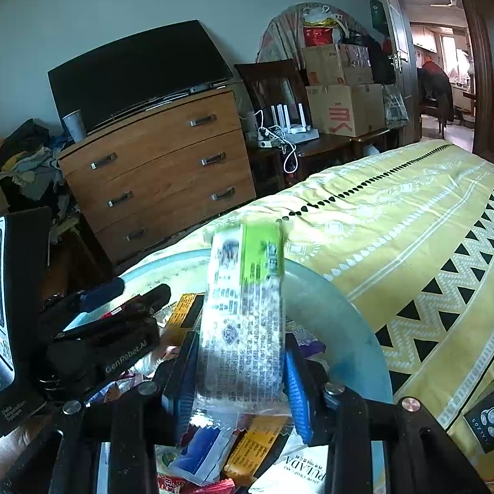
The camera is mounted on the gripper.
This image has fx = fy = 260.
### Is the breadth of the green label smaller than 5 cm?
Yes

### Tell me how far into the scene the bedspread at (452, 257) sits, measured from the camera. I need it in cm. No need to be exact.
36 cm

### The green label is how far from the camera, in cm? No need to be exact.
13 cm

